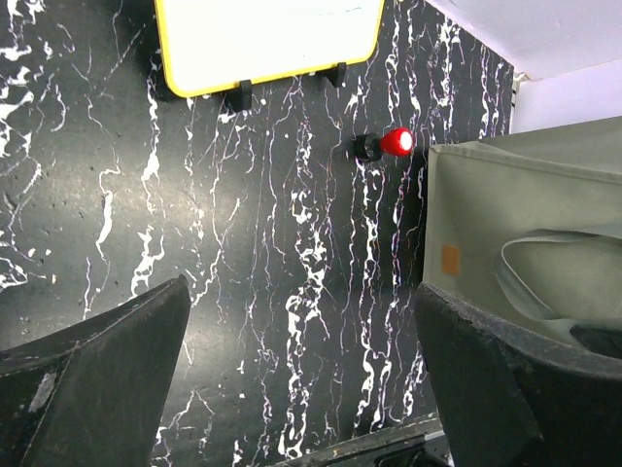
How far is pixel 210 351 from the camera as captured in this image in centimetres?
41.8

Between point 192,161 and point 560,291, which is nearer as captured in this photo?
point 192,161

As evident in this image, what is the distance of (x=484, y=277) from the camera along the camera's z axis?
51.9 centimetres

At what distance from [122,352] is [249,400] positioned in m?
0.39

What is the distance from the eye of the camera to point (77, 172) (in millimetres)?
335

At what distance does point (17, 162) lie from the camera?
31.0cm

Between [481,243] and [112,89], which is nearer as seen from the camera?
[112,89]

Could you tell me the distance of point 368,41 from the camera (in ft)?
1.62

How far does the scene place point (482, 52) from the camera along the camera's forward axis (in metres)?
0.73

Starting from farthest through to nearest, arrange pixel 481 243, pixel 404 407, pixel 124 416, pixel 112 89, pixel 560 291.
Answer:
pixel 404 407, pixel 481 243, pixel 560 291, pixel 112 89, pixel 124 416

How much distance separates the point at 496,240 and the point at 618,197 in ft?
0.44

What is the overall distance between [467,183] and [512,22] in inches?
14.75

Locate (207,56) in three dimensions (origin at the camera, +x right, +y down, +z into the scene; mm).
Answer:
(-91, -168, 356)

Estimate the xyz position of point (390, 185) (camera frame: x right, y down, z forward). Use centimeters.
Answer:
(13.2, -7.8, 58.4)

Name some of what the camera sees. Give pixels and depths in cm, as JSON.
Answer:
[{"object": "whiteboard", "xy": [267, 40], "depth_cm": 39.0}]

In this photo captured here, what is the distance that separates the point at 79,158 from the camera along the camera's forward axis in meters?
0.34

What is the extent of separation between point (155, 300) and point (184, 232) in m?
0.29

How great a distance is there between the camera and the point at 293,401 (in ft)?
1.60
